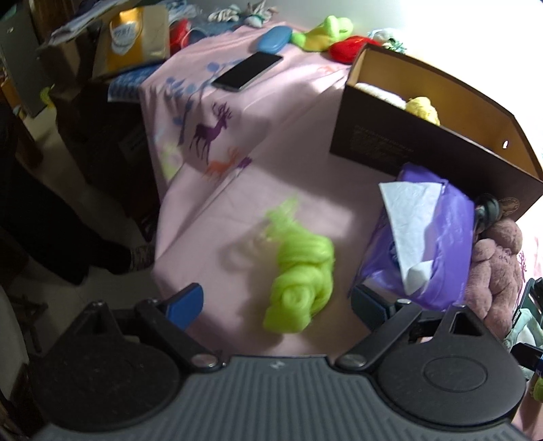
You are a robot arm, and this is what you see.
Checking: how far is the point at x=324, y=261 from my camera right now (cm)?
Looks like 21.3 cm.
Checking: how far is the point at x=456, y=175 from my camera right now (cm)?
Looks like 25.5 cm.
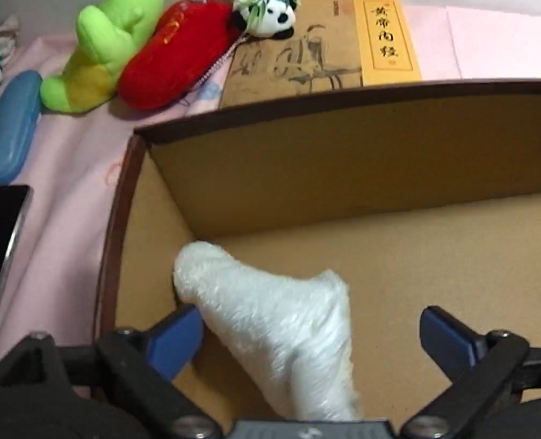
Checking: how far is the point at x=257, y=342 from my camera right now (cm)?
Looks like 17.9 cm.
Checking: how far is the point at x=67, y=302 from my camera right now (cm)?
Looks like 28.4 cm.
